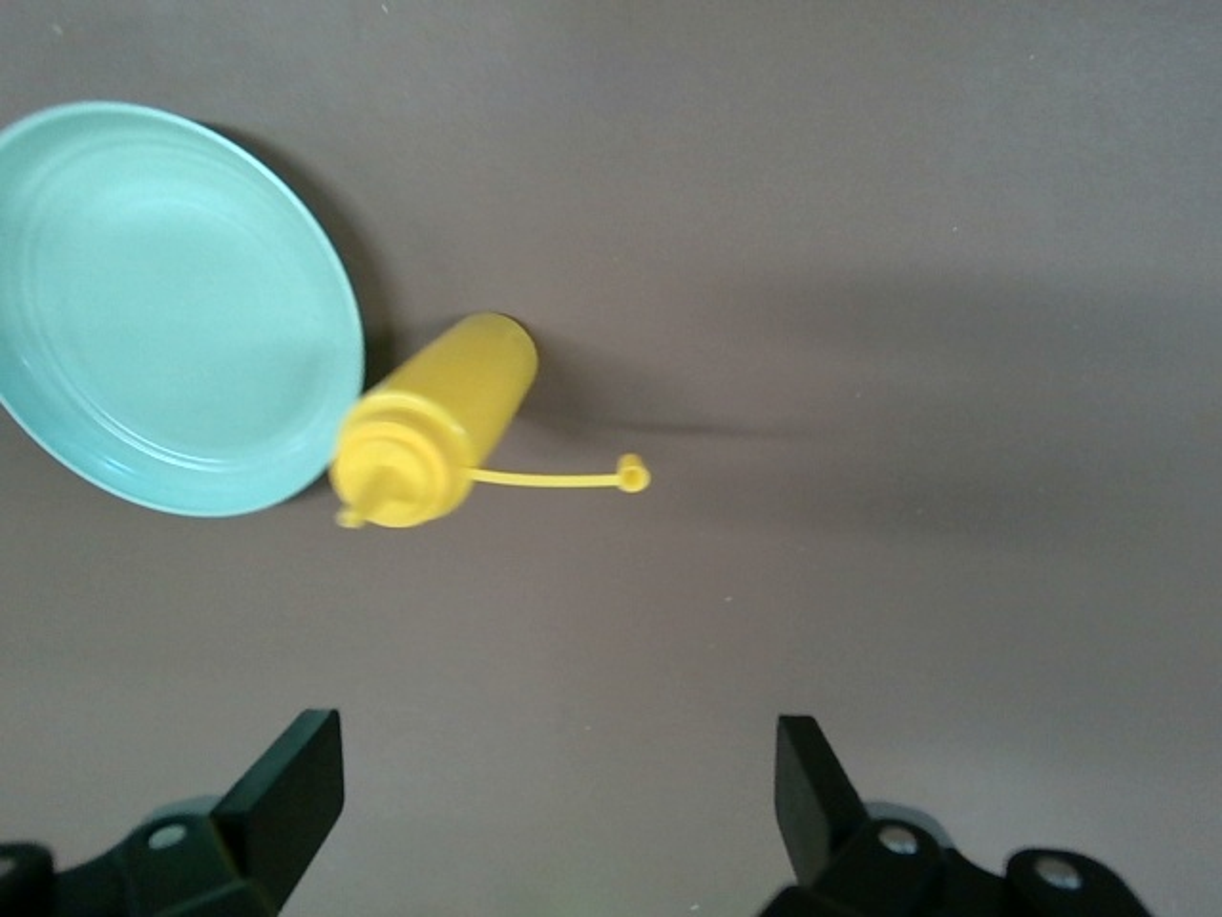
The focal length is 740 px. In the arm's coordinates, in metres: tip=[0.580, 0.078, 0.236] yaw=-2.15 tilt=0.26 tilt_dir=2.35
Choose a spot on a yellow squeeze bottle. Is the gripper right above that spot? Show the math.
Yellow squeeze bottle: pixel (417, 438)
Where the gripper would land: (615, 412)
Error right in the picture ≈ -0.056 m
Error up in the picture ≈ 0.038 m (measured in the arm's xy plane; from this camera angle, the point appears below the landing spot)
Picture right, in the arm's axes = (cos(yaw), sin(yaw)) = (cos(-2.15), sin(-2.15)) = (-0.547, -0.837)
Picture up, in the arm's axes = (-sin(yaw), cos(yaw)) = (0.837, -0.547)
Move = error right · picture right + error up · picture up = -0.056 · (-0.547, -0.837) + 0.038 · (0.837, -0.547) = (0.062, 0.026) m
Goal = tip + move = (0.580, 0.078) + (0.062, 0.026) = (0.642, 0.104) m
Length of the move = √(0.062² + 0.026²) = 0.067 m
Lined up (within 0.02 m)? 0.067 ≥ 0.02, so no
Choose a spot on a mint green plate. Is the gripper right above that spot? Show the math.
Mint green plate: pixel (184, 352)
Where the gripper would land: (615, 412)
Error right in the picture ≈ -0.222 m
Error up in the picture ≈ 0.034 m
Picture right, in the arm's axes = (cos(yaw), sin(yaw)) = (cos(-2.15), sin(-2.15)) = (-0.547, -0.837)
Picture up, in the arm's axes = (-sin(yaw), cos(yaw)) = (0.837, -0.547)
Move = error right · picture right + error up · picture up = -0.222 · (-0.547, -0.837) + 0.034 · (0.837, -0.547) = (0.150, 0.167) m
Goal = tip + move = (0.580, 0.078) + (0.150, 0.167) = (0.730, 0.245) m
Length of the move = √(0.150² + 0.167²) = 0.224 m
Lined up (within 0.02 m)? 0.224 ≥ 0.02, so no
